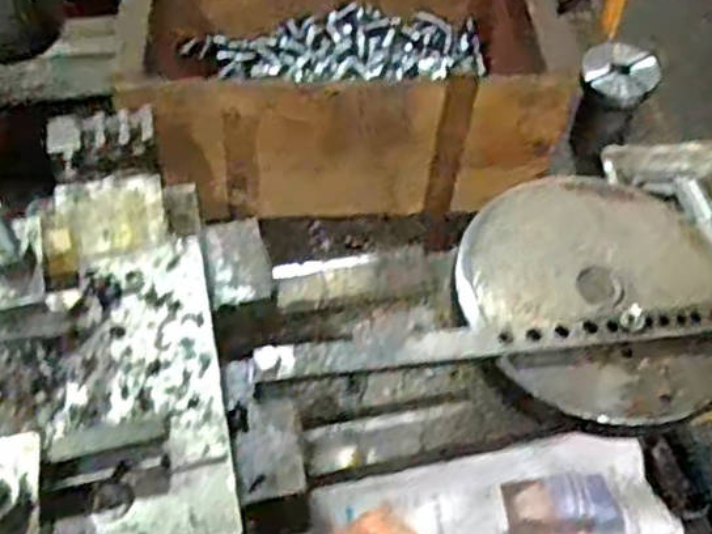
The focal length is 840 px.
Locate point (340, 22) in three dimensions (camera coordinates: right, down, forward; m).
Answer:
(-0.015, -0.242, 0.822)

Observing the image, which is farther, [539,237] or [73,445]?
[539,237]

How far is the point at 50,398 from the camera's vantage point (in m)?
0.425

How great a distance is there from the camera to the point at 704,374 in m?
0.518

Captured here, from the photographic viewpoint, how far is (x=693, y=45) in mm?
2176

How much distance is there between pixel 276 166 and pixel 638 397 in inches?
13.24

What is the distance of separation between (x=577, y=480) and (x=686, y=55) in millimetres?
1909

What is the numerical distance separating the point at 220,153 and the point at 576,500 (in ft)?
1.229

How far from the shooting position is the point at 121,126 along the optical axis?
0.564 meters

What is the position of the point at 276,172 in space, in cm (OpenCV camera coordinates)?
(-6.5, -7.8, 68.9)

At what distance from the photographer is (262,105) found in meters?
0.634

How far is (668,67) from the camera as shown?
7.576 feet

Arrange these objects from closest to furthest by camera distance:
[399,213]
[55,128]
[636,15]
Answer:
[55,128] → [399,213] → [636,15]

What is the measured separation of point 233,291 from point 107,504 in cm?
17.0

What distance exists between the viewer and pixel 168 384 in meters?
0.432

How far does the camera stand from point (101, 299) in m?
0.459

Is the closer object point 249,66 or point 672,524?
point 672,524

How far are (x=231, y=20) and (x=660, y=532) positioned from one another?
0.597 metres

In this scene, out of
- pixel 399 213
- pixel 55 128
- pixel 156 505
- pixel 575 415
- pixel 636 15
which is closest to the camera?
pixel 156 505

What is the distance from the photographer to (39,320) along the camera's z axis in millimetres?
427

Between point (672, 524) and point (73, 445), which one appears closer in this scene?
point (73, 445)

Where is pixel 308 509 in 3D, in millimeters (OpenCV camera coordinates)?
(-31, 159, 559)

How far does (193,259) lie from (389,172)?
26.9 centimetres
